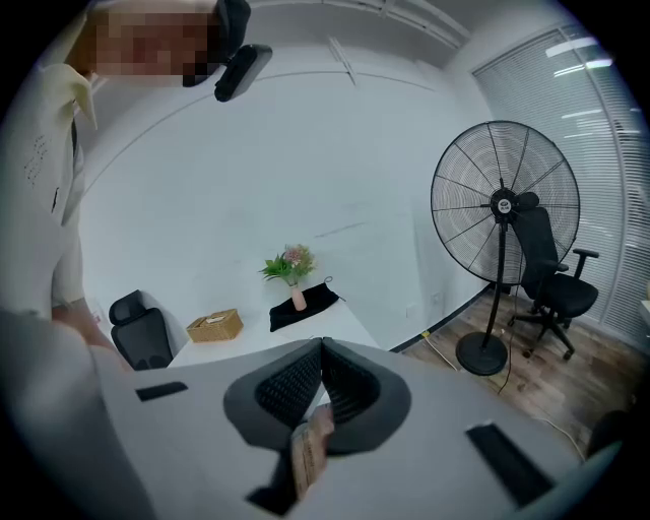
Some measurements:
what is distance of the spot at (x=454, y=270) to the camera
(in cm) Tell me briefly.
The spot at (x=454, y=270) lies at roughly 104.8 cm from the camera.
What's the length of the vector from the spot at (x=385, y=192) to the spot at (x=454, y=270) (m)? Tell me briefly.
Between the spot at (x=385, y=192) and the spot at (x=454, y=270), the distance is 0.893 m.
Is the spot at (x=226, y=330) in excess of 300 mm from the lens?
yep
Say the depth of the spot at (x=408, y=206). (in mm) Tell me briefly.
The spot at (x=408, y=206) appears at a camera distance of 866 mm.
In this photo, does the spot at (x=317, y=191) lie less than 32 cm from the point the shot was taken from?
nope
